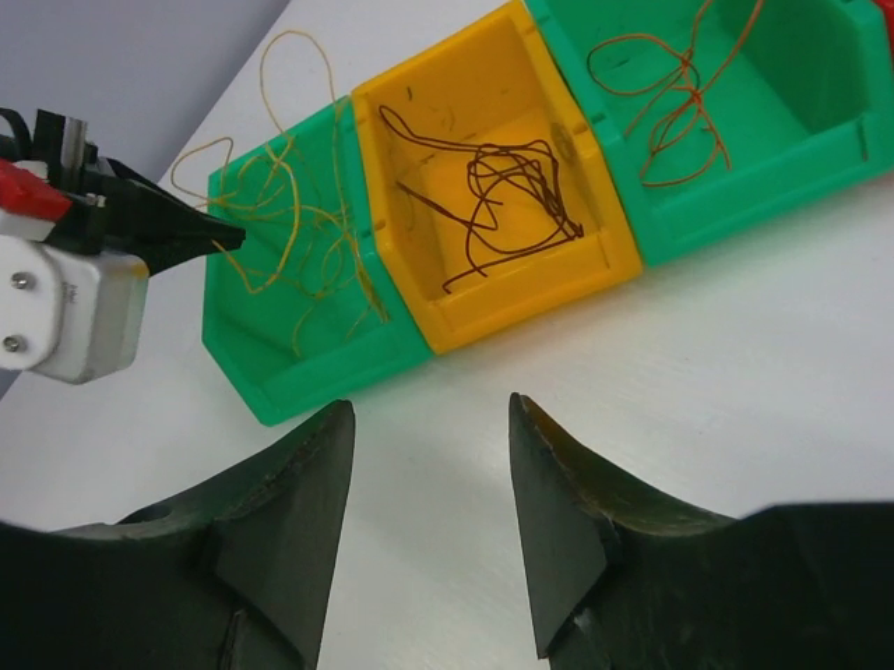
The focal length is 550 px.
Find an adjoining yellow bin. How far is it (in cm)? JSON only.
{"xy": [489, 84], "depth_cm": 36.2}
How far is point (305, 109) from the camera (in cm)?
51.7
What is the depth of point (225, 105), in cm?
58.9
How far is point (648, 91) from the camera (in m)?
0.35
